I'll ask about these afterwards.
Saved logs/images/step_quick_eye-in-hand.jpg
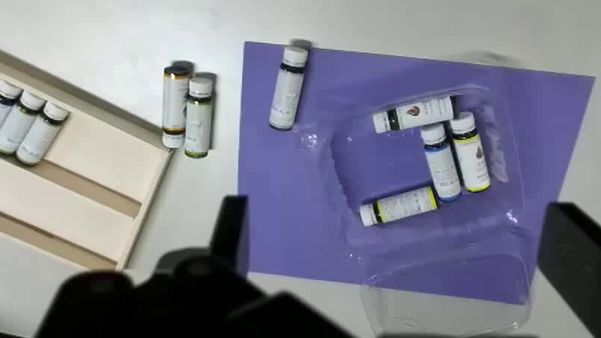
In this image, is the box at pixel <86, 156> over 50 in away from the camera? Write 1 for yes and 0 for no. 0
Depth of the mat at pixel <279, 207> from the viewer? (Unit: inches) 23.2
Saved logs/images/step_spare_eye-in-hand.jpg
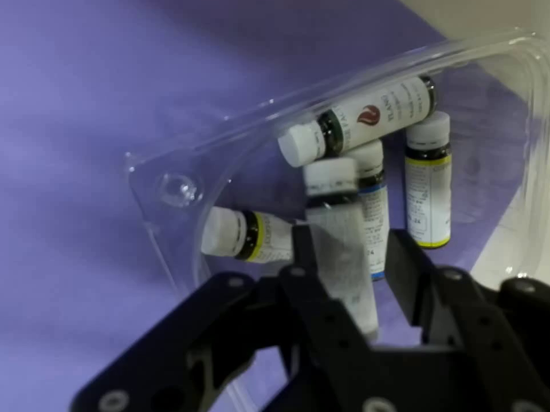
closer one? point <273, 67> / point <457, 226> point <273, 67>
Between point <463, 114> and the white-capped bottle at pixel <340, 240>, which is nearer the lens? white-capped bottle at pixel <340, 240>
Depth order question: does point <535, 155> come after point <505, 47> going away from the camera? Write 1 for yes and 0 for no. 1
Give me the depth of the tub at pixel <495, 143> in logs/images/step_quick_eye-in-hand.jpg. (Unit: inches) 21.3
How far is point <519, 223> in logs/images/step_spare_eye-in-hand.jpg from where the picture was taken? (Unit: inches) 12.7
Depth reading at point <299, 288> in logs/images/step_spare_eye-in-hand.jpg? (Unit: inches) 4.7
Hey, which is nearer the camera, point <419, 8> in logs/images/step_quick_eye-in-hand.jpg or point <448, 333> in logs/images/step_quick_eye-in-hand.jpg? point <419, 8> in logs/images/step_quick_eye-in-hand.jpg
